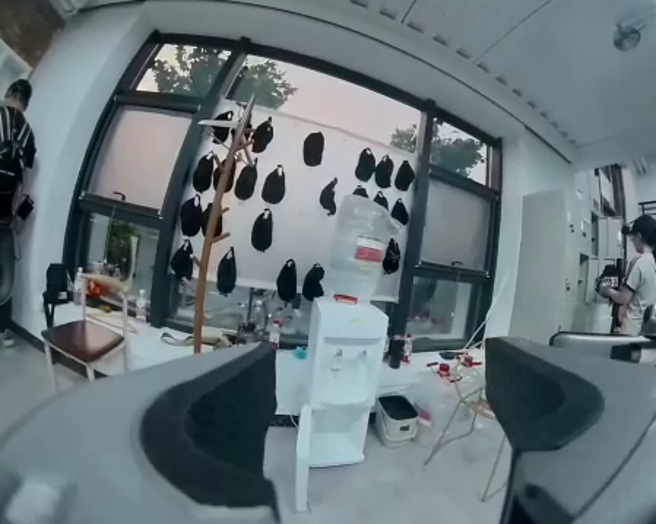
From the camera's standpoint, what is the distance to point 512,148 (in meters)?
1.54

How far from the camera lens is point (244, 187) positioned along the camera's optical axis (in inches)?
57.05

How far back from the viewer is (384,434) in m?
1.08

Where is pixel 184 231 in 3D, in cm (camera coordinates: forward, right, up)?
(140.7, -95.9, 18.2)

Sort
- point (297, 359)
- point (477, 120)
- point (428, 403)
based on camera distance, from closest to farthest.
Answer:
point (428, 403), point (297, 359), point (477, 120)

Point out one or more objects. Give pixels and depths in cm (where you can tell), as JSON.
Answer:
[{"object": "dispenser", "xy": [345, 371], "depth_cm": 94.1}, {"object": "open door", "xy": [303, 459]}]

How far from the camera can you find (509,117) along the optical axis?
1.36 meters

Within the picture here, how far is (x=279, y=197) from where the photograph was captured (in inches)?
58.52

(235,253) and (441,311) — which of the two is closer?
(235,253)

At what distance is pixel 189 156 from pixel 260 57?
1002 millimetres

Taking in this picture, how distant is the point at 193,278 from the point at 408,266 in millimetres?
1511

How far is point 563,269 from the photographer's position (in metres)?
1.03

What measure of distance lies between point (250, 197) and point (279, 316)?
0.82 metres

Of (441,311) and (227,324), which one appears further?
(441,311)

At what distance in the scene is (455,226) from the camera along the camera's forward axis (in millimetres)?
1653

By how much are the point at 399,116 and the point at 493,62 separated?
100.0 cm

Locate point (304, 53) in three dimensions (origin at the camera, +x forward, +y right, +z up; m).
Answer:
(1.375, -0.287, 1.662)

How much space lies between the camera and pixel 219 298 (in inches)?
58.79
